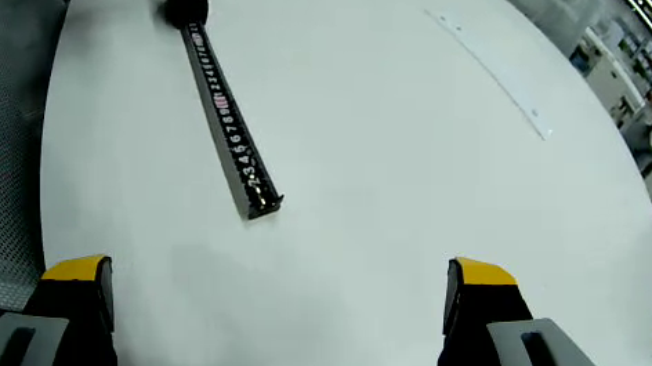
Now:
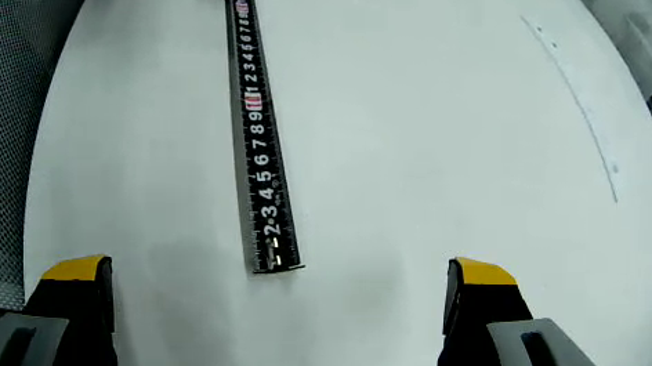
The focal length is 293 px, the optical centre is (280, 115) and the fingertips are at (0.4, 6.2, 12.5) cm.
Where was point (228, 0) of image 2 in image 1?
[185, 34]
